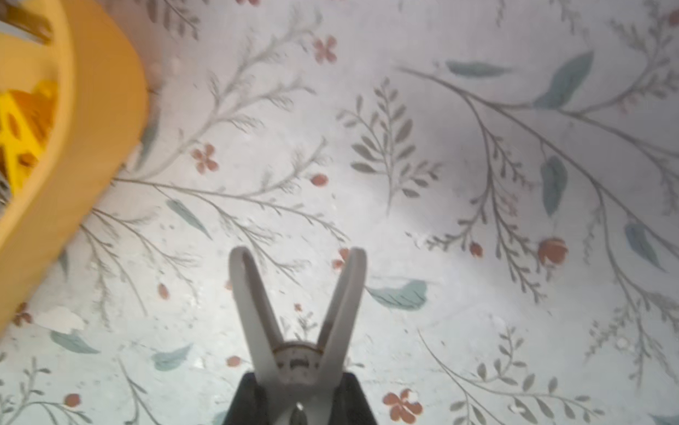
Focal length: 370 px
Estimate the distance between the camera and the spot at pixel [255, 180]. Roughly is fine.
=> 18 centimeters.
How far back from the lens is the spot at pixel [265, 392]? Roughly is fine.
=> 9 centimeters.
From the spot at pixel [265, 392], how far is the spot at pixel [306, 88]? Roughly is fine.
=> 12 centimeters.
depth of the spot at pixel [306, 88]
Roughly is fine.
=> 17 centimeters.
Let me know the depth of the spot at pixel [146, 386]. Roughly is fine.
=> 19 centimeters.
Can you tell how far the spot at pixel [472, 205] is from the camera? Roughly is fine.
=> 17 centimeters.
